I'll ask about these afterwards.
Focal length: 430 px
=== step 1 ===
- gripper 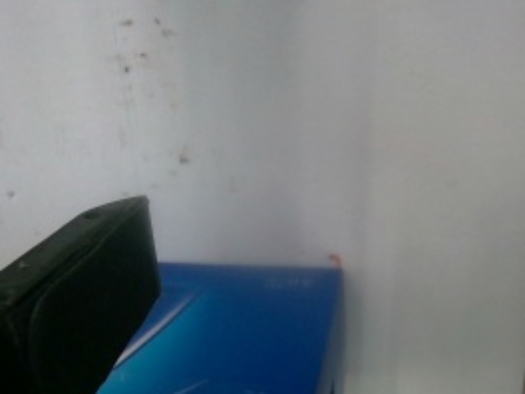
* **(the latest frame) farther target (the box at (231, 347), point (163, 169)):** point (163, 169)
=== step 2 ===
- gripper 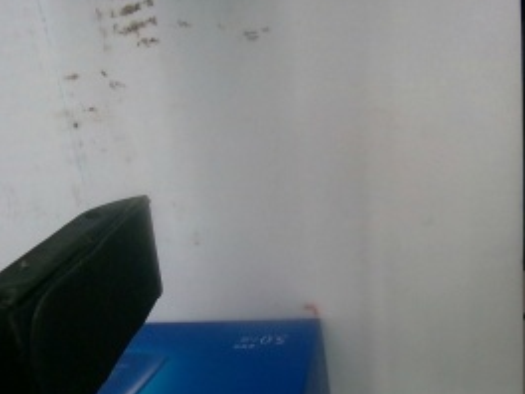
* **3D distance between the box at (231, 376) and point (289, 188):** 5 in
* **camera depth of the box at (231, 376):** 10 in
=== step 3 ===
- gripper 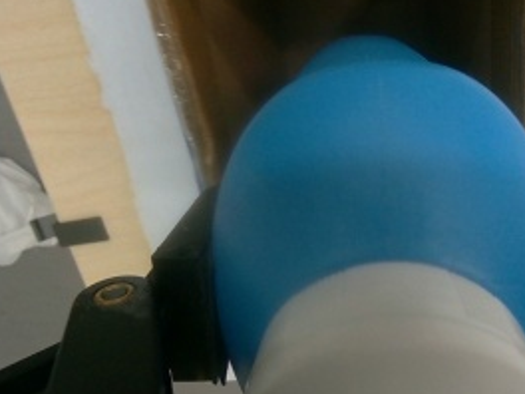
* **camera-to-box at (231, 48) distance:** 6 in
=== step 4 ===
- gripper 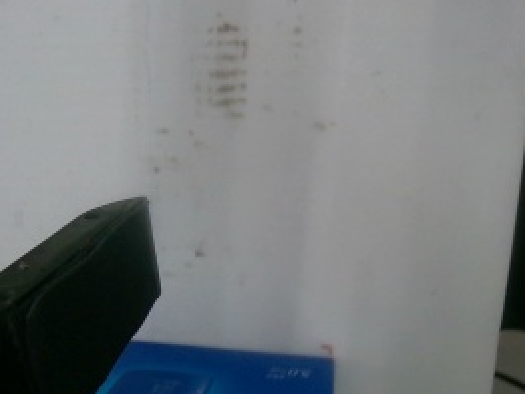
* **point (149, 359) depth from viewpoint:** 14 in
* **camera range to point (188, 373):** 13 in
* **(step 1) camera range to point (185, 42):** 12 in
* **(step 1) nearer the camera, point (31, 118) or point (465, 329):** point (465, 329)
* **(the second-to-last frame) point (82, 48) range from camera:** 12 in
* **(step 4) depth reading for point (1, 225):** 15 in
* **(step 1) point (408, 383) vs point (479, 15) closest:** point (479, 15)
